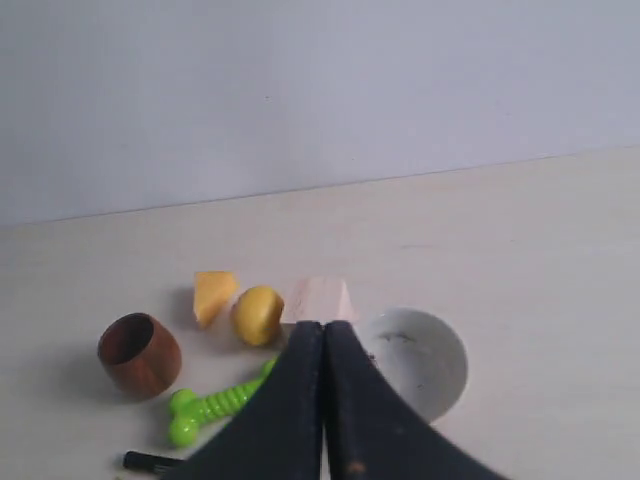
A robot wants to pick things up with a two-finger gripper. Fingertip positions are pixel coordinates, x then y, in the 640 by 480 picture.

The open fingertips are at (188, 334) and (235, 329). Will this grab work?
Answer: No

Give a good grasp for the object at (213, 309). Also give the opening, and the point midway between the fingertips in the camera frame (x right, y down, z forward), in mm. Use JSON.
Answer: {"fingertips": [[186, 307], [242, 297]], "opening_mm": 77, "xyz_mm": [-134, 104, 632]}

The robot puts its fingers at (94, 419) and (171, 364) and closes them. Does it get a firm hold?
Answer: No

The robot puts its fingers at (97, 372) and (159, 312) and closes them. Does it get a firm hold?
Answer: Yes

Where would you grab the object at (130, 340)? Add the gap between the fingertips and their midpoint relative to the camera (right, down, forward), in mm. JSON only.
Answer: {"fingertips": [[104, 384], [171, 324]], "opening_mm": 90, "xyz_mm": [-199, 147, 552]}

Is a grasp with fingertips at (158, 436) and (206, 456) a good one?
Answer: Yes

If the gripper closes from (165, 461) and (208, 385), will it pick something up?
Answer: Yes

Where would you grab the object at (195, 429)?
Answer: [[211, 438], [214, 389]]

